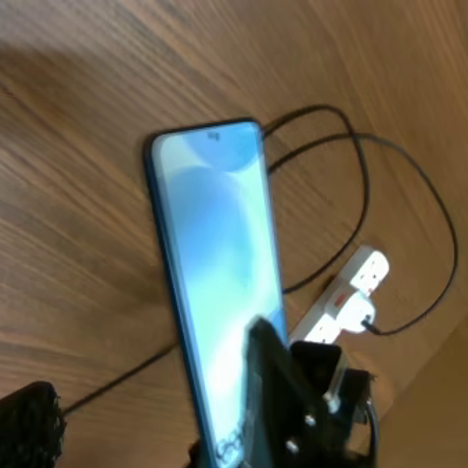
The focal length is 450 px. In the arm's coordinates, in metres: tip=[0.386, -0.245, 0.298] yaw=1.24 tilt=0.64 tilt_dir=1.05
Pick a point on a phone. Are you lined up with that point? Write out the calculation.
Phone: pixel (204, 159)
Going straight down, the gripper lands at: (16, 100)
Error right in the image ≈ 0.035 m
Error up in the image ≈ 0.016 m (measured in the arm's xy plane; from this camera angle, the point appears below the landing spot)
Image right, in the arm's axes = (cos(yaw), sin(yaw)) = (cos(1.24), sin(1.24)) = (0.325, 0.946)
Image up, in the arm's axes = (-sin(yaw), cos(yaw)) = (-0.946, 0.325)
Move = error right · image right + error up · image up = 0.035 · (0.325, 0.946) + 0.016 · (-0.946, 0.325) = (-0.004, 0.038) m
New position = tip + move = (0.386, -0.245) + (-0.004, 0.038) = (0.382, -0.207) m
Distance to move = √((-0.004)² + 0.038²) = 0.038 m
Lined up (within 0.02 m)? 0.038 ≥ 0.02, so no
